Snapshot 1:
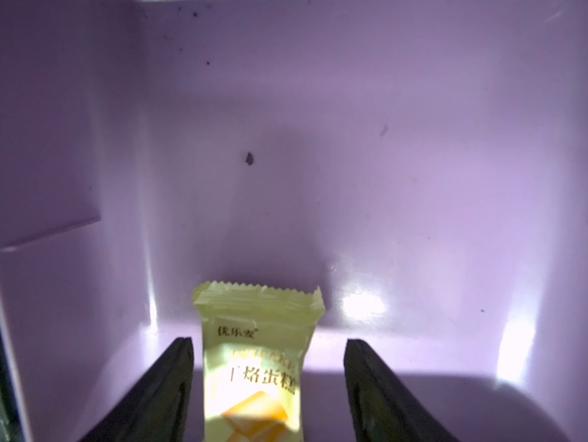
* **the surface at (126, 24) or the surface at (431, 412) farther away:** the surface at (431, 412)
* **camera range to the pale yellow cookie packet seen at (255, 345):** 10.0 centimetres
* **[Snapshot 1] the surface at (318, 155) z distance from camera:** 10.6 centimetres
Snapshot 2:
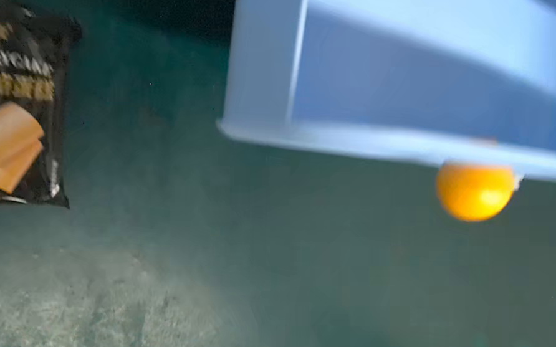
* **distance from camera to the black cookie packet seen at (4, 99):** 14.8 centimetres
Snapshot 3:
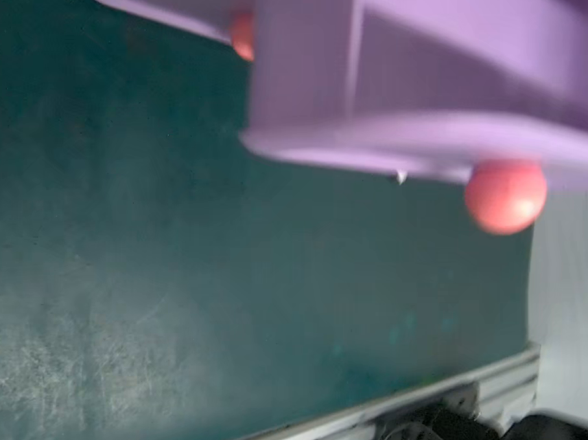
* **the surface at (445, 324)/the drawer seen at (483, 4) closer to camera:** the drawer seen at (483, 4)
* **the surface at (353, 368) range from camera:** 41.4 centimetres
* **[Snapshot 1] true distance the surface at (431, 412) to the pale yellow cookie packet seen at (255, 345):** 9.8 centimetres
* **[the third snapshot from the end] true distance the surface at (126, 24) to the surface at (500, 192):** 16.5 centimetres
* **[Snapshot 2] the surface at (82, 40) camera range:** 17.7 centimetres
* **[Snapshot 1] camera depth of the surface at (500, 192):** 11.3 centimetres
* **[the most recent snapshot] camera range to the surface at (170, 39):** 26.9 centimetres
